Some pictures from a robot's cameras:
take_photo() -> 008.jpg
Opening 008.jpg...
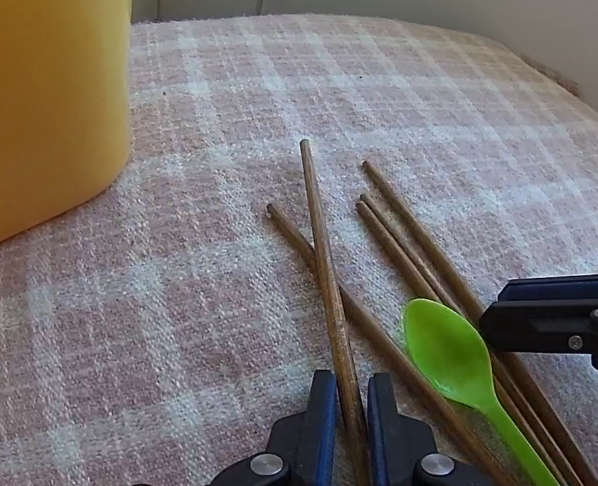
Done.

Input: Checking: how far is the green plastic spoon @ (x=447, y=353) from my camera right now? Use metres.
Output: 0.130 m.
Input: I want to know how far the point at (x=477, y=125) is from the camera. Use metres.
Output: 0.222 m.
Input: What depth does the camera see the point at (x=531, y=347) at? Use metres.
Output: 0.120 m.
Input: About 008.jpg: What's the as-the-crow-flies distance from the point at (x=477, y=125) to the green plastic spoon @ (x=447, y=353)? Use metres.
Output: 0.153 m.
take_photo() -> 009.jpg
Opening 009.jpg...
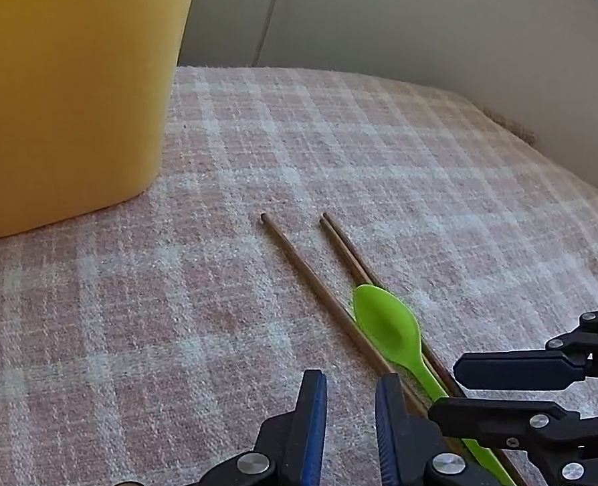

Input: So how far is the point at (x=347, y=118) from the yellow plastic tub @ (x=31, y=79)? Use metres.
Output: 0.229 m.
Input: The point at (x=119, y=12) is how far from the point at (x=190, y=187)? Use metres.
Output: 0.112 m.
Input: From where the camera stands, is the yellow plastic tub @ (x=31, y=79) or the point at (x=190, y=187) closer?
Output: The yellow plastic tub @ (x=31, y=79).
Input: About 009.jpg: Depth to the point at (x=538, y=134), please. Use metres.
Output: 0.420 m.
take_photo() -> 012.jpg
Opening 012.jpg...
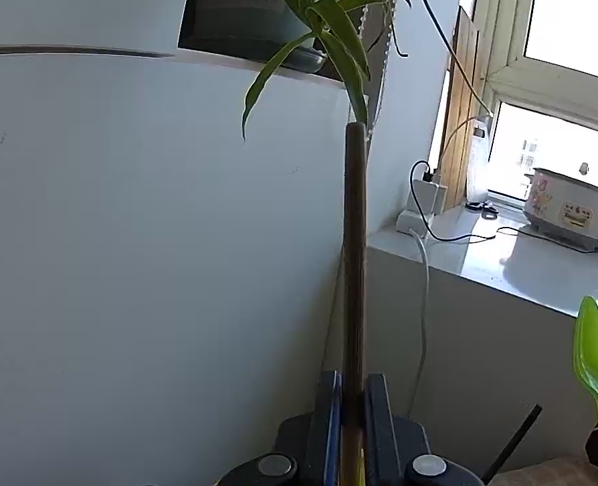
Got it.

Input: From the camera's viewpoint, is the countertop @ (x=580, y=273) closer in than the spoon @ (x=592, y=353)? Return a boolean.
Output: False
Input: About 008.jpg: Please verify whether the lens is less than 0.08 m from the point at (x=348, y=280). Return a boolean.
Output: False
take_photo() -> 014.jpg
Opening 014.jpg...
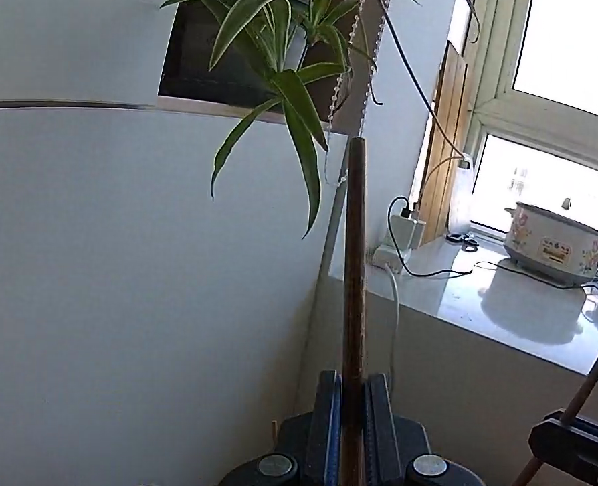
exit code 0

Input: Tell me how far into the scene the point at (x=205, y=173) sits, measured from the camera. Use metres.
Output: 0.344 m.
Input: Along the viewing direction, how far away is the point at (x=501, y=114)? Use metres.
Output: 1.052 m.
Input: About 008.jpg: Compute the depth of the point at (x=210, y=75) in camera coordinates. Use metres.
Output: 0.198 m.
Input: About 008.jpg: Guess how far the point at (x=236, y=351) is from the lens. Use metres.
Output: 0.124 m.
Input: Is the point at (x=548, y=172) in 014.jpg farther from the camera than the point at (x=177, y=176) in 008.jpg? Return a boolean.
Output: True
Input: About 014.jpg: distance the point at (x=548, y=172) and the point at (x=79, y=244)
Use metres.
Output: 1.199 m.
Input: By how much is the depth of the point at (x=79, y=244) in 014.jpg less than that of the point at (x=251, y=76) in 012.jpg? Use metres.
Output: 0.070 m.
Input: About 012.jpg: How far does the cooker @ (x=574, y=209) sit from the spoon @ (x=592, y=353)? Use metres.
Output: 0.804 m.
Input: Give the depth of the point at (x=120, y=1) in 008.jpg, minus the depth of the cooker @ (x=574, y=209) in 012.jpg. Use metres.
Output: -0.665 m.
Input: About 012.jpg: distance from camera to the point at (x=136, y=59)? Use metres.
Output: 0.231 m.
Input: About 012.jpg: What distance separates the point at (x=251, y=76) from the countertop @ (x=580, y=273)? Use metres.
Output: 0.630 m.
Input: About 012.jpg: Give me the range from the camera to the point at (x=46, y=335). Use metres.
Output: 0.229 m.
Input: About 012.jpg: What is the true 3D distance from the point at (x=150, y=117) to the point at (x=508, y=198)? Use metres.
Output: 1.113 m.
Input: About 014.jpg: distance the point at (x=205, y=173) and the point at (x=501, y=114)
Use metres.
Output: 1.017 m.
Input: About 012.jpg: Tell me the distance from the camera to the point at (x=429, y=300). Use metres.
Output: 0.518 m.
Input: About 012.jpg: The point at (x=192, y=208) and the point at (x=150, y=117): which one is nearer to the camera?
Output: The point at (x=150, y=117).
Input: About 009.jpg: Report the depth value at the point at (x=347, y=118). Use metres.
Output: 0.300 m.
